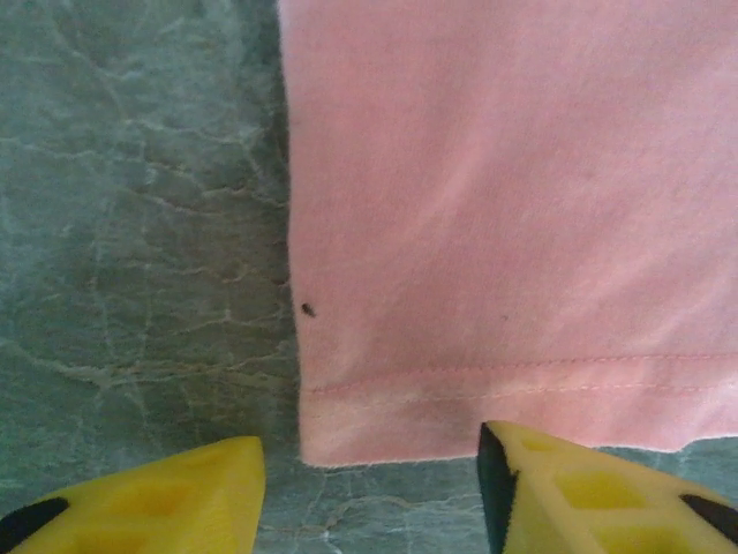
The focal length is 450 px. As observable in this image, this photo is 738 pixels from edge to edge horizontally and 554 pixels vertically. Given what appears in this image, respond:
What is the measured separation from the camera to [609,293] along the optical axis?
0.086m

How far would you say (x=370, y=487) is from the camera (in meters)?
0.107

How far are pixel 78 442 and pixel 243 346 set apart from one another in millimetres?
45

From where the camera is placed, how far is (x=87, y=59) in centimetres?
6.5

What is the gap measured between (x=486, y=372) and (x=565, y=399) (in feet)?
0.065

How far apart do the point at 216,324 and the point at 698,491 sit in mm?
79

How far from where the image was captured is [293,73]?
0.218 feet

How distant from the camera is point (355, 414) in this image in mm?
96

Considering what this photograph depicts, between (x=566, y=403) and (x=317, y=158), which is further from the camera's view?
(x=566, y=403)

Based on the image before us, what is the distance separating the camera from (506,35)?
6.6 cm

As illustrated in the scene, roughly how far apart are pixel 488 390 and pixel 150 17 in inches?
3.48

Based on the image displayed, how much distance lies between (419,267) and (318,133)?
1.14 inches

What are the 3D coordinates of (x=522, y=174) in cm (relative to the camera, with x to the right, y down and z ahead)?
(2.7, -1.7, 7.5)

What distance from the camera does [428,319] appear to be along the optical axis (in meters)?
0.087

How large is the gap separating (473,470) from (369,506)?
0.027 meters

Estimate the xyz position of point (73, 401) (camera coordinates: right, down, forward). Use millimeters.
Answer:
(-59, 25, 92)

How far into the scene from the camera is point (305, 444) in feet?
0.321

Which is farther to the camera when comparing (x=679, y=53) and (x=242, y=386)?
(x=242, y=386)

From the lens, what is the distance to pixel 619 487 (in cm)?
6.3

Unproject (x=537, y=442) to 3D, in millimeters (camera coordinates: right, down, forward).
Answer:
(29, 27, 74)
